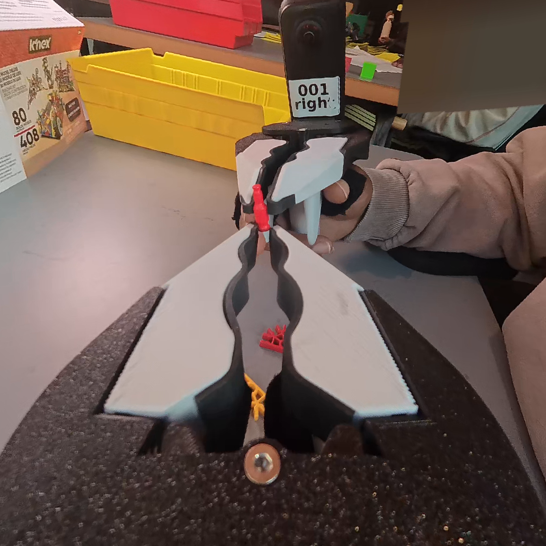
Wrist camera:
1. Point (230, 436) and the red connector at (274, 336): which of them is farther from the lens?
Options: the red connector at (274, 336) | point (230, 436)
the red connector at (274, 336)
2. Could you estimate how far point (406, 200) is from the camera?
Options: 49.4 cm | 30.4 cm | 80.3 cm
30.4 cm
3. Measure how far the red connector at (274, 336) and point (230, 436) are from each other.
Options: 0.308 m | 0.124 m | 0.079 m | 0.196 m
0.079 m
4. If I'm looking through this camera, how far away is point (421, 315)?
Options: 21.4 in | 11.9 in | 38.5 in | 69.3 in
11.9 in
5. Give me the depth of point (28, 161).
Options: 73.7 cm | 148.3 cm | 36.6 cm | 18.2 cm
36.6 cm
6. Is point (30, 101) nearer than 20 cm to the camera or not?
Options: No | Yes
No
